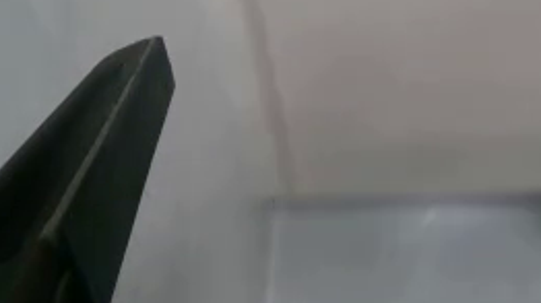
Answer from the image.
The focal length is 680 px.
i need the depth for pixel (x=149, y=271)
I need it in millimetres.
444
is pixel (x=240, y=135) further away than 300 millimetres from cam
Yep
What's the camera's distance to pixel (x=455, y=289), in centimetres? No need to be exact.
76
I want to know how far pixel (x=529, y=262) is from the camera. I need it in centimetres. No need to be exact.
77
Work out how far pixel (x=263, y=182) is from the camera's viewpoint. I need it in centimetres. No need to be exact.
70
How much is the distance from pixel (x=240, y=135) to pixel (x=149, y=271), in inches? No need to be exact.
8
